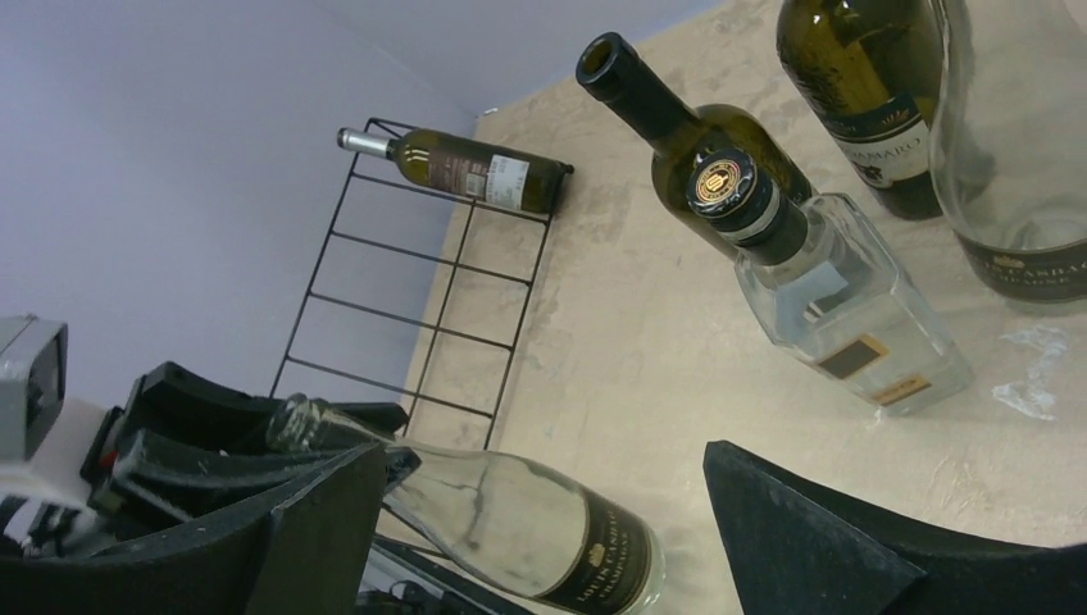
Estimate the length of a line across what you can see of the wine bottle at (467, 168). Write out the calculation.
Physical size ~ 29.4 cm
Opposite edges: (337, 136), (560, 192)
Size in the image = sqrt((560 - 337)**2 + (192 - 136)**2) = 230 px
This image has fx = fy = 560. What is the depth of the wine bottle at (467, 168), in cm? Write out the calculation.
Distance = focal length * physical size / size in the image = 560 * 29.4 / 230 = 71.6 cm
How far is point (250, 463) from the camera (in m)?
0.239
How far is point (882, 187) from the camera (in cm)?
39.1
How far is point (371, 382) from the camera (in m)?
0.866
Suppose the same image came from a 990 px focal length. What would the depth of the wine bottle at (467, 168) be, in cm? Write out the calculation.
Distance = focal length * physical size / size in the image = 990 * 29.4 / 230 = 126.5 cm
